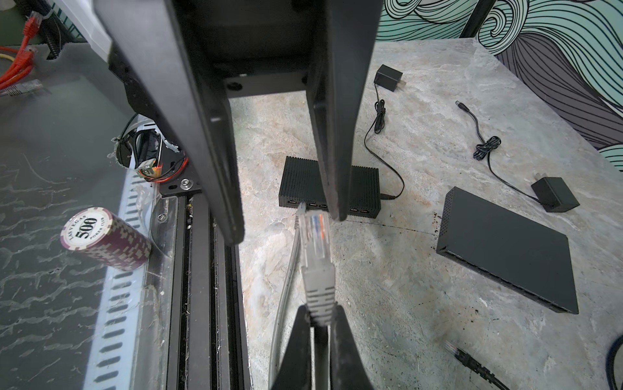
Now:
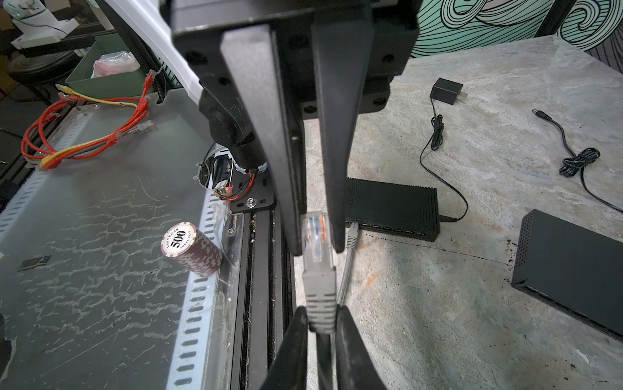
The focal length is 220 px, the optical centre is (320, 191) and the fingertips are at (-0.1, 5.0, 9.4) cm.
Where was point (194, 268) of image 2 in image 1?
[113, 262]
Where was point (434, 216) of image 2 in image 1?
[376, 195]
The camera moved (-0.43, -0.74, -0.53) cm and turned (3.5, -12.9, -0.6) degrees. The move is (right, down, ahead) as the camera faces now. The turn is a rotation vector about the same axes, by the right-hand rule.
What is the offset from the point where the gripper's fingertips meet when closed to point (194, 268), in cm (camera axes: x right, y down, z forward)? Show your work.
Match in image 1: (113, 262)
Lens distortion: small
Corrected for the turn = (113, 262) rotated by (-3.5, 12.9, 0.6) degrees = (188, 263)
Disparity in x = 188 − 194 = -6 px, too small to triangulate
Depth ≈ 27.0 cm
Right of the camera ≈ -15.5 cm
Down from the camera ≈ 8.9 cm
From the fingertips = (right, down, depth) − fingertips = (-15.5, 8.9, 27.0) − (-0.1, 5.0, 9.4) = (-15.4, 3.9, 17.6) cm
Between the fingers? no
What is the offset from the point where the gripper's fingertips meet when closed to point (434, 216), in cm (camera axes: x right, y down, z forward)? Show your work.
Match in image 1: (376, 195)
Lens distortion: small
Corrected for the turn = (376, 195) rotated by (-3.5, 12.9, 0.6) degrees = (433, 210)
Disparity in y = 210 − 216 = -6 px, too small to triangulate
Depth ≈ 28.7 cm
Right of the camera ≈ 14.9 cm
Down from the camera ≈ 3.1 cm
From the fingertips = (right, down, depth) − fingertips = (14.9, 3.1, 28.7) − (-0.1, 5.0, 9.4) = (15.0, -1.9, 19.3) cm
Between the fingers? no
